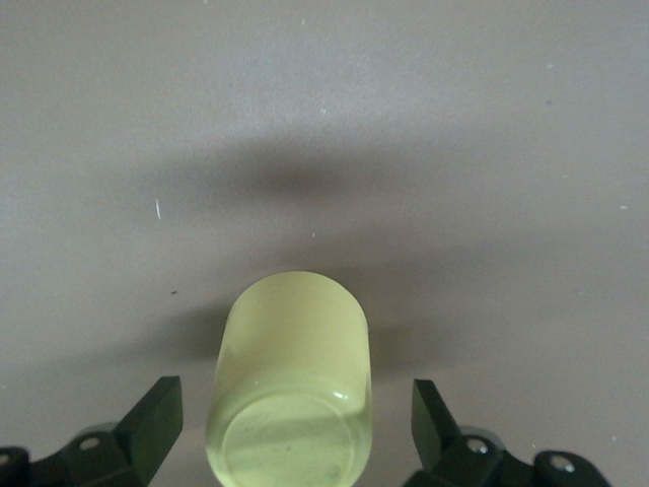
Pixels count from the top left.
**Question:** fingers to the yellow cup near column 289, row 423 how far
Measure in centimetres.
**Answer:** 4.2

